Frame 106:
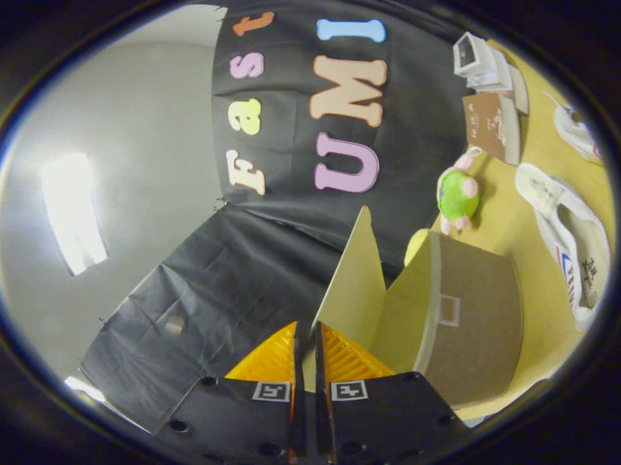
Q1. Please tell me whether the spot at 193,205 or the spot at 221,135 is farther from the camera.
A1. spot at 193,205

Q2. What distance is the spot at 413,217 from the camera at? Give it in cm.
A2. 91.8

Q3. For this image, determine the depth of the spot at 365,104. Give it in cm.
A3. 69.2

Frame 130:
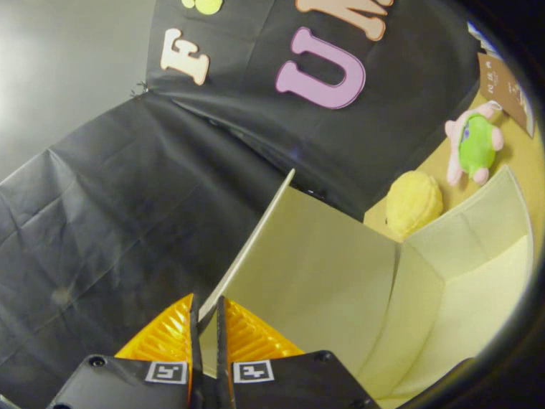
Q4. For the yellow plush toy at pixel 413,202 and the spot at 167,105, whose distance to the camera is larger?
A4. spot at 167,105

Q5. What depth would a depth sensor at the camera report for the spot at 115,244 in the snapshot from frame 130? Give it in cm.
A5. 55.8

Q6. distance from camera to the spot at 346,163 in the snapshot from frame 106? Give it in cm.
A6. 93.0

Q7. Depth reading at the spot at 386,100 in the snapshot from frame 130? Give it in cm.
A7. 69.7

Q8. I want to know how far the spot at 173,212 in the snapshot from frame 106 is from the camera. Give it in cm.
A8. 125.4

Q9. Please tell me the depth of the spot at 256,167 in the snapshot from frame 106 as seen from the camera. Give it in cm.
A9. 118.9

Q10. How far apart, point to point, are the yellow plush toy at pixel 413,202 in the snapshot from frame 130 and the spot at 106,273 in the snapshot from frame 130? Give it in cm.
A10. 81.0

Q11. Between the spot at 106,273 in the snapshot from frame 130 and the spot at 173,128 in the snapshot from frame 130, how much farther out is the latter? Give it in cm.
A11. 45.6

